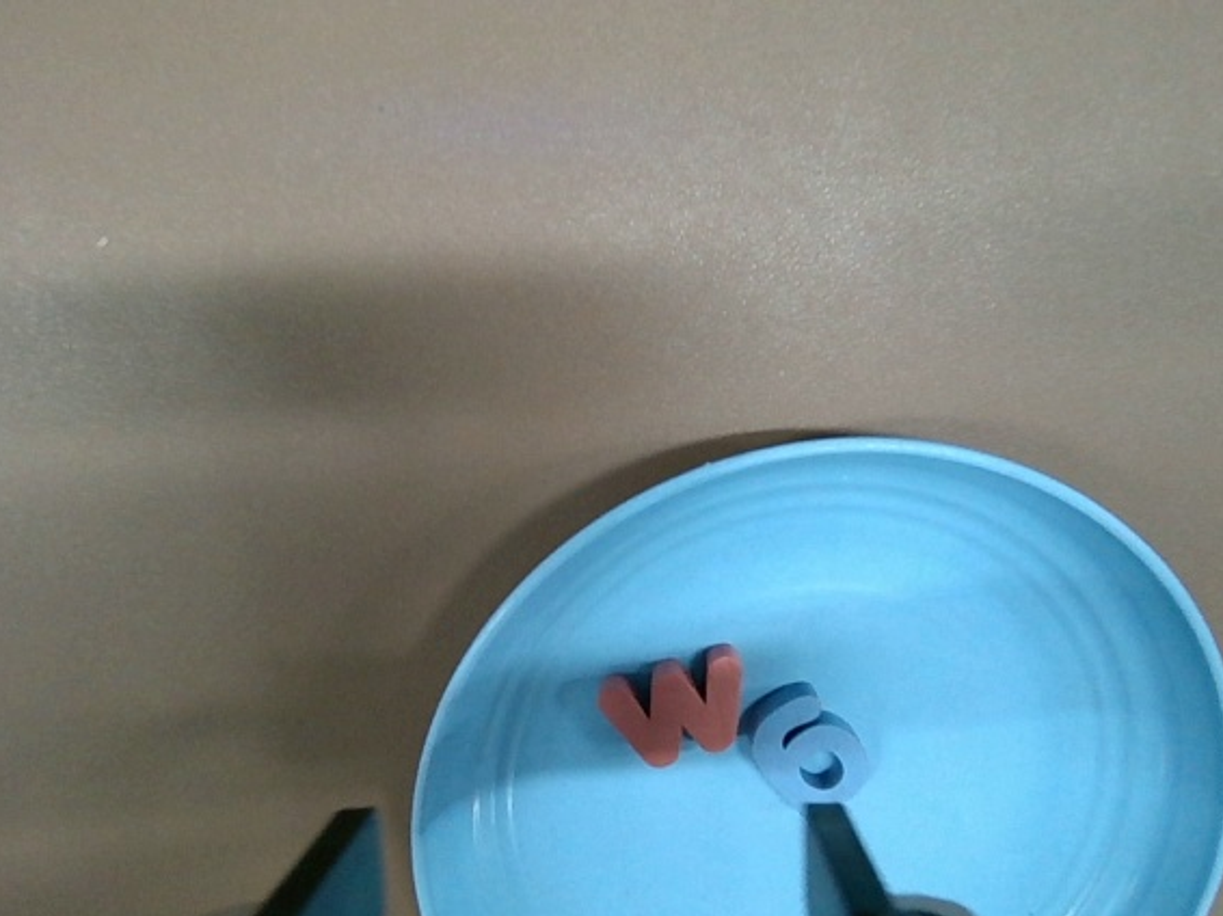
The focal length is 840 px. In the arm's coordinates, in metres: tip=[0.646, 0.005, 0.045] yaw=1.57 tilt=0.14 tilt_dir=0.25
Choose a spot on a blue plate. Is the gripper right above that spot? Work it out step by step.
Blue plate: at (1077, 627)
Spot straight below the gripper: (596, 716)
Offset right in the picture: about 0.119 m
Offset up in the picture: about 0.020 m
Picture right, in the arm's axes = (cos(yaw), sin(yaw)) = (cos(1.57), sin(1.57)) = (0.001, 1.000)
Picture up, in the arm's axes = (-sin(yaw), cos(yaw)) = (-1.000, 0.001)
Move = offset right * picture right + offset up * picture up = 0.119 * (0.001, 1.000) + 0.020 * (-1.000, 0.001) = (-0.020, 0.119) m
Target = tip + move = (0.646, 0.005) + (-0.020, 0.119) = (0.626, 0.124) m
Length of the move = sqrt((-0.020)^2 + 0.119^2) = 0.121 m
Lined up (within 0.02 m)? 0.121 >= 0.02, so no
